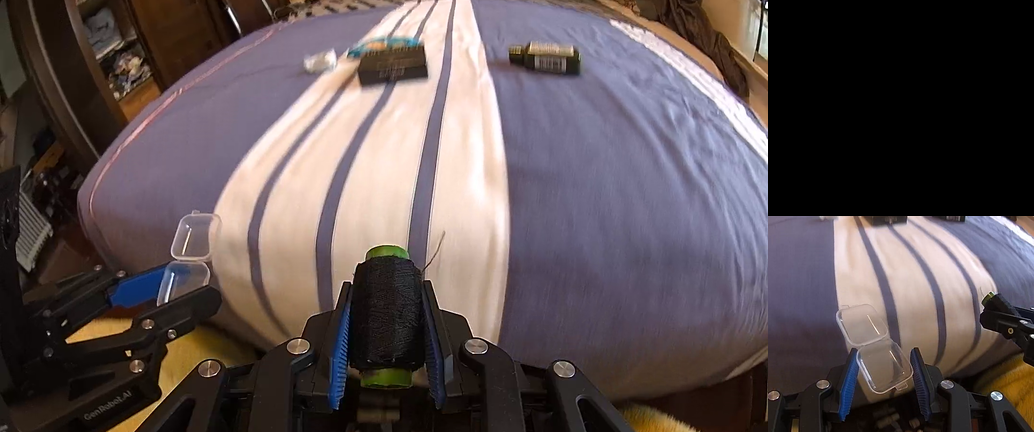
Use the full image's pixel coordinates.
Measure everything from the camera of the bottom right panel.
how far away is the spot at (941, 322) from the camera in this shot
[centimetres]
Approx. 17.6 centimetres.
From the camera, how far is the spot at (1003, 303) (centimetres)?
Approx. 14.2 centimetres.
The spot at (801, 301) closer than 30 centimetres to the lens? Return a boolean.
True
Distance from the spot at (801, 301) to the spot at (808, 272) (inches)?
Approx. 1.7 inches.
